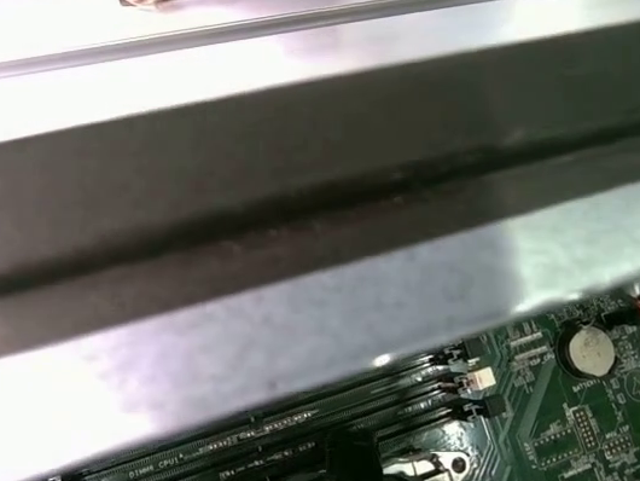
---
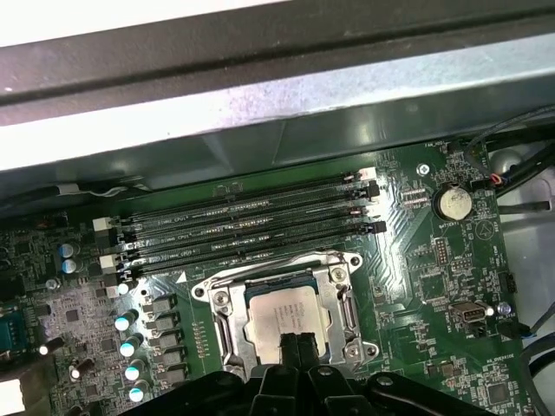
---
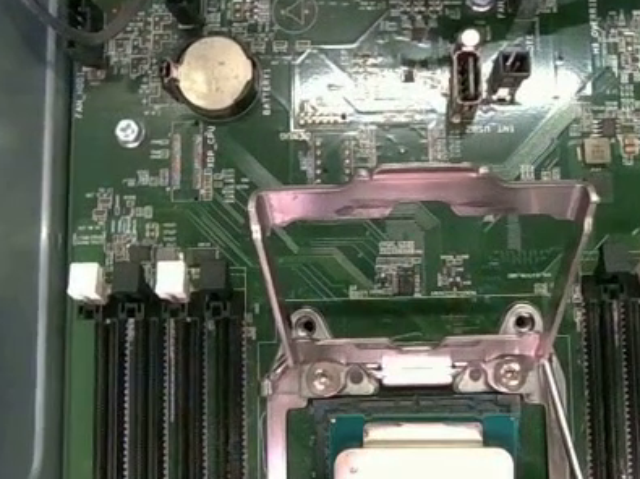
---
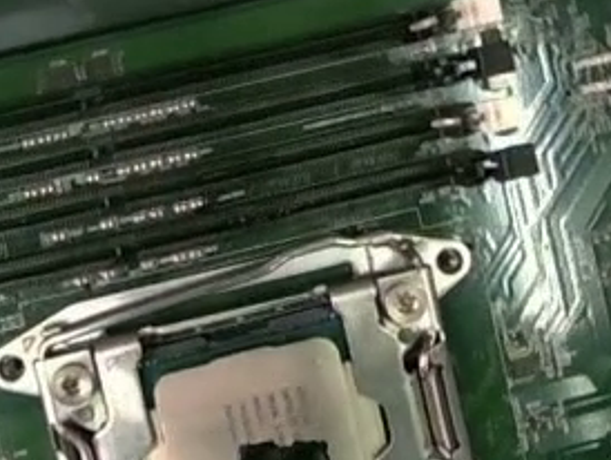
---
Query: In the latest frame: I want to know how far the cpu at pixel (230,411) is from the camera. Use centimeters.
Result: From the lens, the cpu at pixel (230,411) is about 18 cm away.
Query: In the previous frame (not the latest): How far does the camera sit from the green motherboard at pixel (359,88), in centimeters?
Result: The green motherboard at pixel (359,88) lies at roughly 17 cm from the camera.
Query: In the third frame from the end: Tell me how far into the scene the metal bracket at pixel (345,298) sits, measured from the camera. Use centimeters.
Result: The depth of the metal bracket at pixel (345,298) is 20 cm.
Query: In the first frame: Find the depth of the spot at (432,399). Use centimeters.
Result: Seen from the camera, the spot at (432,399) lies at a depth of 17 cm.
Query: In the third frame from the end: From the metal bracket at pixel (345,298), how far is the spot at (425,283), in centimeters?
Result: The distance from the metal bracket at pixel (345,298) to the spot at (425,283) is 5 cm.
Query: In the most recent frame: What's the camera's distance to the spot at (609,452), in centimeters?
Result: Seen from the camera, the spot at (609,452) lies at a depth of 21 cm.
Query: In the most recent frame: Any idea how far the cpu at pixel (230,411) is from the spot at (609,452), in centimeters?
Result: The direct distance between the cpu at pixel (230,411) and the spot at (609,452) works out to 9 cm.
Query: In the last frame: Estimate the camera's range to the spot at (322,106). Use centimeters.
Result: The spot at (322,106) lies at roughly 18 cm from the camera.
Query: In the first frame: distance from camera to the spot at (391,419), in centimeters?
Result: The z-distance from the camera to the spot at (391,419) is 17 cm.
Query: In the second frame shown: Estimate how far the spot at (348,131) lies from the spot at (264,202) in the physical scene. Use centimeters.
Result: Straight-line distance, the spot at (264,202) to the spot at (348,131): 8 cm.
